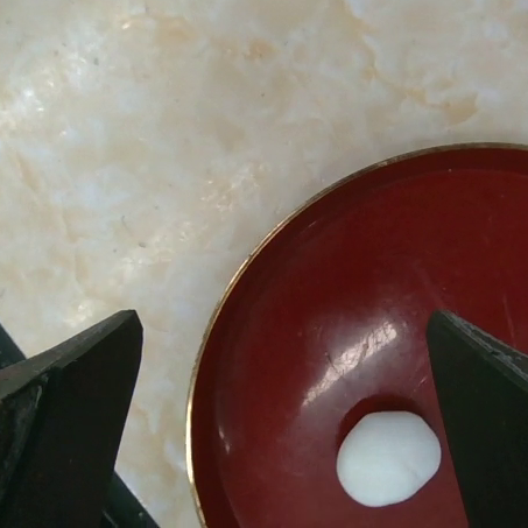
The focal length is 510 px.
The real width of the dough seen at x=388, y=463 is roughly 5.5 cm.
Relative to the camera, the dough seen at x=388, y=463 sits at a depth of 25.9 cm.
